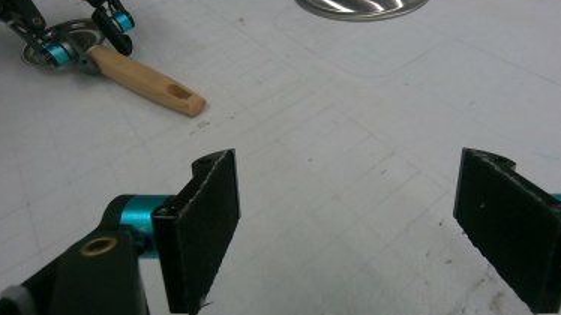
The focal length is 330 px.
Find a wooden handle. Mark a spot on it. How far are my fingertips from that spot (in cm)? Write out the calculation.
Where the fingertips would meet: at (338, 176), depth ≈ 11.2 cm
Wooden handle: at (140, 78), depth ≈ 24.4 cm
Forward = object depth - fingertip depth = 24.4 - 11.2 = 13.2 cm
Right of the fingertips ≈ -13.9 cm
Down from the fingertips ≈ -6.5 cm
Distance = √(forward² + right² + down²) = √(13.2² + (-13.9)² + (-6.5)²) = 20.2 cm
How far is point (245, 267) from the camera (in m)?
0.161
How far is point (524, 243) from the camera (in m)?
0.076
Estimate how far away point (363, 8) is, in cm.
31.0
